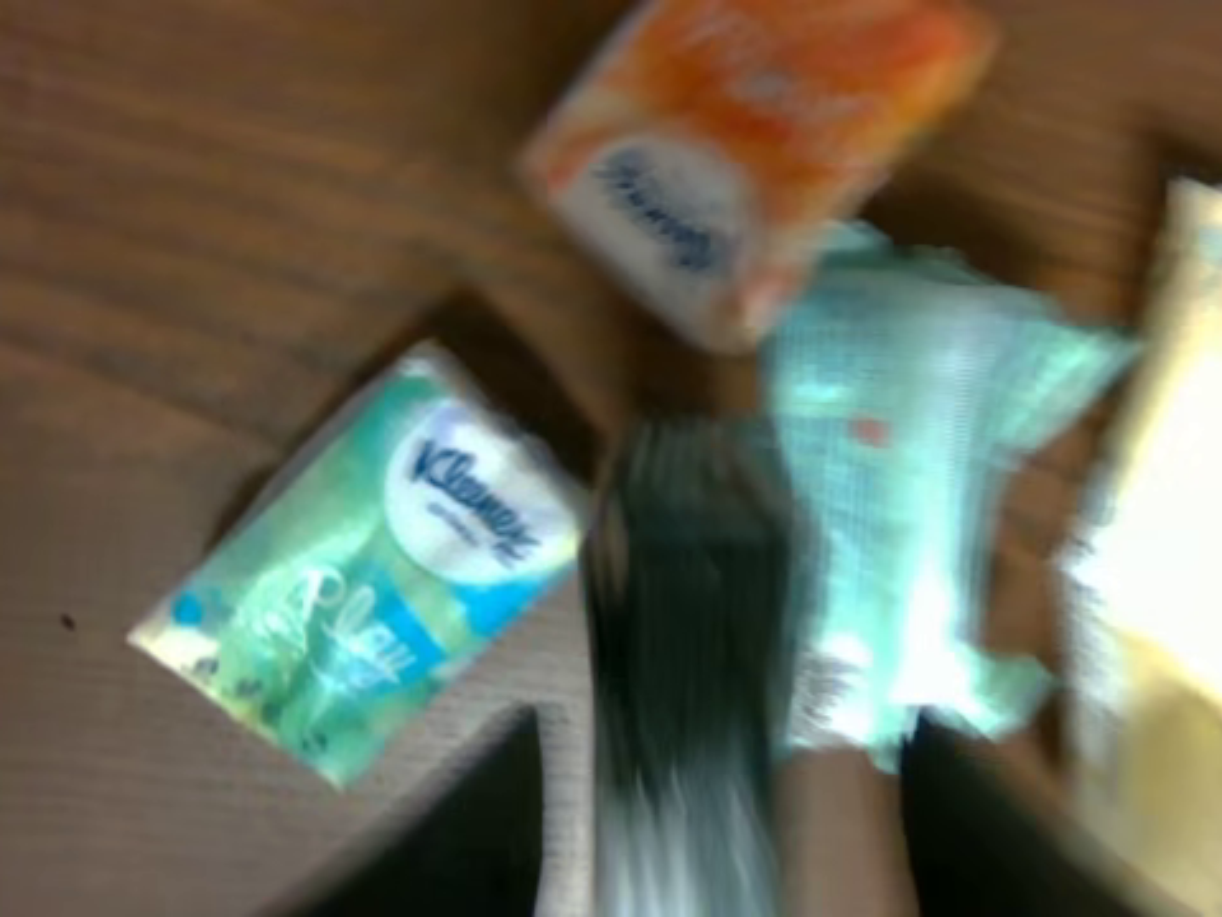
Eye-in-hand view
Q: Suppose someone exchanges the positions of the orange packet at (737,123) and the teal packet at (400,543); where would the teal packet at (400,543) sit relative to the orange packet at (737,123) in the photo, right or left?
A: right
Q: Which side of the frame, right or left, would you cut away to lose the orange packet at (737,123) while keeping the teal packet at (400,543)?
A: right
